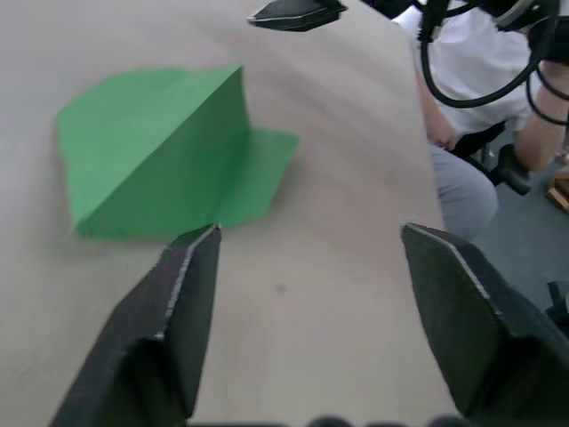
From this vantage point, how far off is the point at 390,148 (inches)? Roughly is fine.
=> 13 inches.
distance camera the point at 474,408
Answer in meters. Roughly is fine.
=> Approximately 0.07 meters.
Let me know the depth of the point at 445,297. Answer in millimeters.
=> Approximately 74 millimeters.
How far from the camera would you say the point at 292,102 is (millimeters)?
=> It's about 299 millimeters away.
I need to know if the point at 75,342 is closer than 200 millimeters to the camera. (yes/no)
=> Yes.
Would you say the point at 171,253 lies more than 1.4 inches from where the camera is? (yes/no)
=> Yes.
